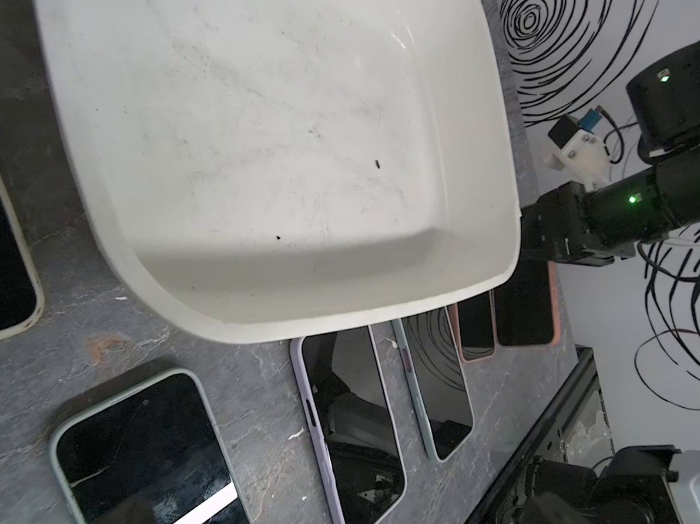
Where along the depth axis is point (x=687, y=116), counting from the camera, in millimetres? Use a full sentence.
Measured from the camera, point (x=687, y=116) is 324 millimetres away.
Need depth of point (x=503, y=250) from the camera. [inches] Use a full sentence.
Point (x=503, y=250) has a depth from the camera of 14.6 inches.
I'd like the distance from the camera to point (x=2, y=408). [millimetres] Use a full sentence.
From the lens, point (x=2, y=408) is about 167 millimetres away.
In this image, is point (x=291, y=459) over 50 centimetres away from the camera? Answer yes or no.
no
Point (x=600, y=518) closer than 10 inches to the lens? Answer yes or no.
no
